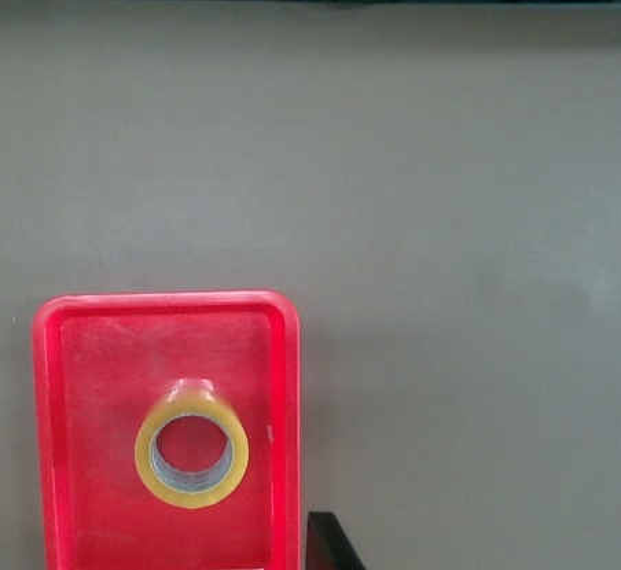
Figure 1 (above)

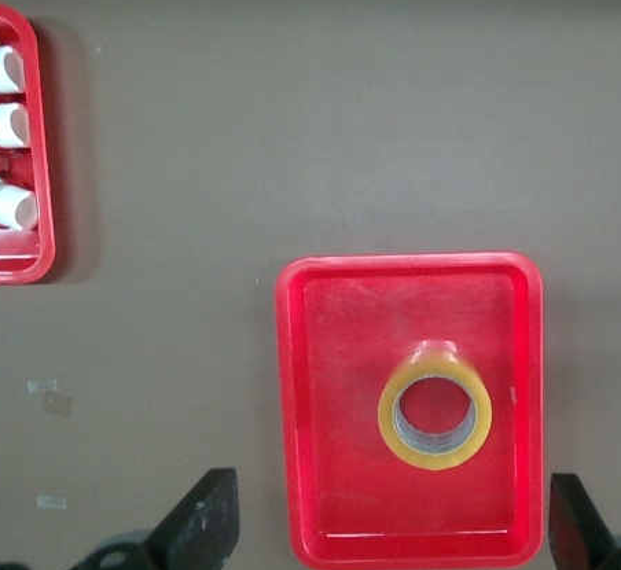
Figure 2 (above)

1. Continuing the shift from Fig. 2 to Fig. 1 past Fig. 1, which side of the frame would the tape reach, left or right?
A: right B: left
B
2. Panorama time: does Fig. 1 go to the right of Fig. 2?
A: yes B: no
A
